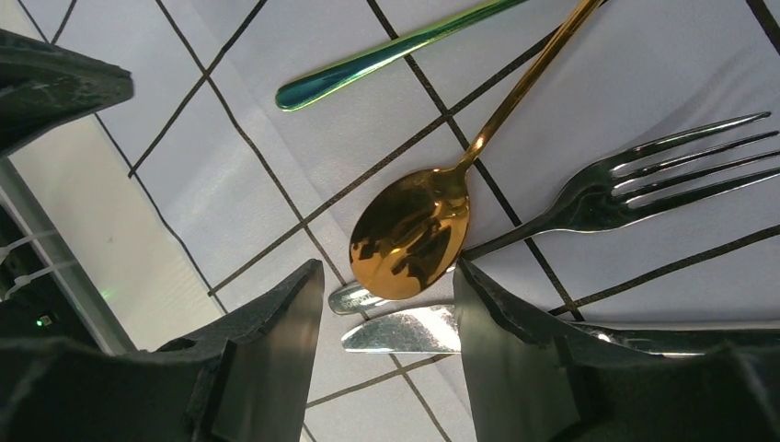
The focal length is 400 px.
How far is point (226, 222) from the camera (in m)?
0.204
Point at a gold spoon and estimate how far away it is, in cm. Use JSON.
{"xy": [407, 238], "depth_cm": 14.1}
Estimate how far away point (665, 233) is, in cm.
12.4
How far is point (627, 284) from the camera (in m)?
0.132
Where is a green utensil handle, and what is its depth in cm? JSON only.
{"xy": [320, 83], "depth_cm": 15.6}
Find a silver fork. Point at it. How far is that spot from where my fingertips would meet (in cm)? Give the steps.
Where the fingertips would meet: pixel (388, 266), depth: about 14.9 cm
Silver fork: pixel (591, 207), depth: about 13.0 cm
Forward = object depth - fingertip depth = 13.0 - 14.9 = -1.9 cm
Right of the fingertips: about 6.7 cm
Down from the fingertips: about -2.1 cm
Straight-line distance = sqrt(forward^2 + right^2 + down^2) = sqrt((-1.9)^2 + 6.7^2 + (-2.1)^2) = 7.3 cm
